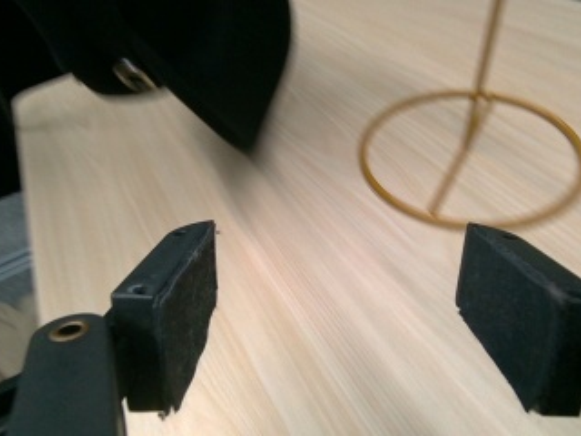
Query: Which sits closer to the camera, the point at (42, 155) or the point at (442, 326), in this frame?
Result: The point at (442, 326).
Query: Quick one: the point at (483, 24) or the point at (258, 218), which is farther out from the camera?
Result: The point at (483, 24).
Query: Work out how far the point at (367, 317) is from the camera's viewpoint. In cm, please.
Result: About 21.7 centimeters.
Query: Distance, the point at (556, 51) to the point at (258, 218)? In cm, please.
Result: About 31.3 centimeters.
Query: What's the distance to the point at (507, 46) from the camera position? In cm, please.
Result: About 37.1 centimeters.
